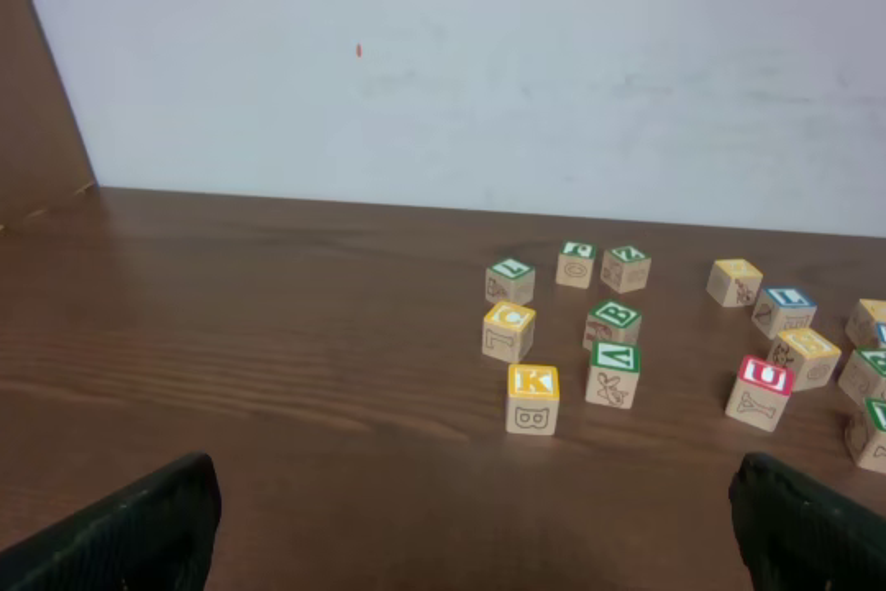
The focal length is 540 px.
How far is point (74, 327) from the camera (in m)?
0.407
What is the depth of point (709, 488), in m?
0.295
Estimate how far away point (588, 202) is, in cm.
60.6
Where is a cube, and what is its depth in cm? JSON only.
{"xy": [804, 352], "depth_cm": 35.4}
